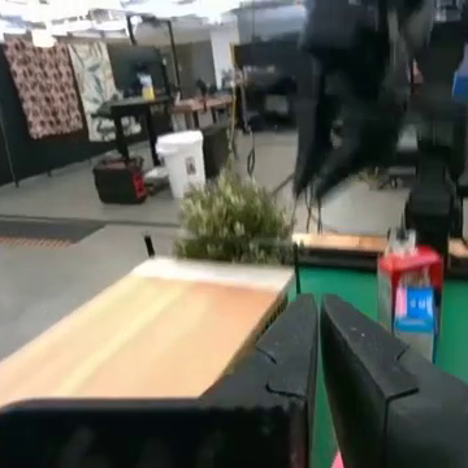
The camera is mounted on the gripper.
Camera distance of the red box at [407, 268]? A rough figure will do. Reply in plain English.
Somewhere near 520 millimetres.
If the gripper were to line up with the red box at [407, 268], would it shift left or right? Reply in plain English.
The answer is right.
